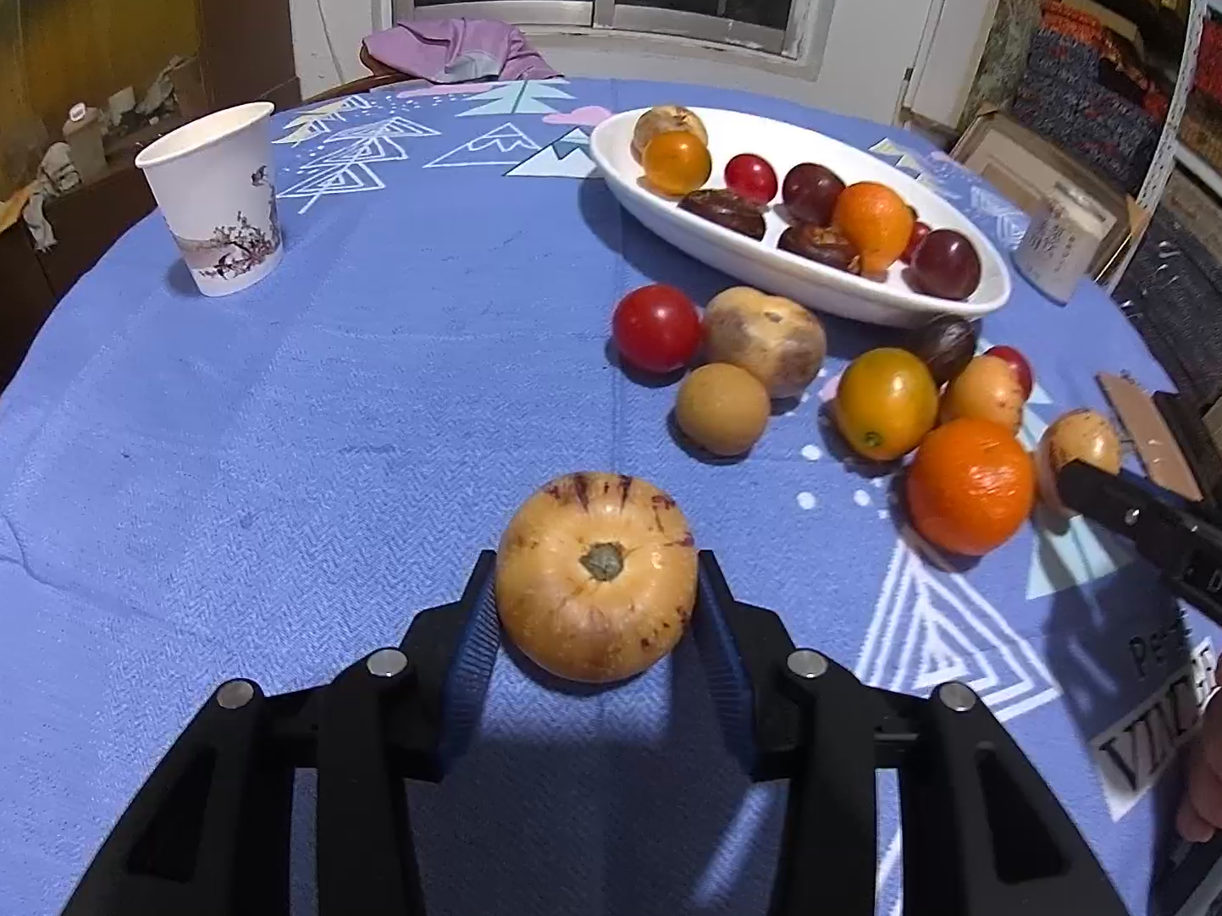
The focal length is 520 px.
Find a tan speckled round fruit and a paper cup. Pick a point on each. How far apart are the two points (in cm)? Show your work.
Tan speckled round fruit: at (722, 408), depth ≈ 15.0 cm
Paper cup: at (210, 174), depth ≈ 15.8 cm
Difference in the image plane ≈ 22.9 cm
Depth difference = 15.8 − 15.0 = 0.8 cm
Distance = √(difference in the image plane² + depth difference²) = √(22.9² + 0.8²) = 22.9 cm
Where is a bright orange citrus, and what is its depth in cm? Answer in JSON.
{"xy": [873, 217], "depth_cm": 20.8}
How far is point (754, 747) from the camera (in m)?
0.063
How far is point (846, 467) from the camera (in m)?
0.164
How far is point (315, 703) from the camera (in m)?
0.071
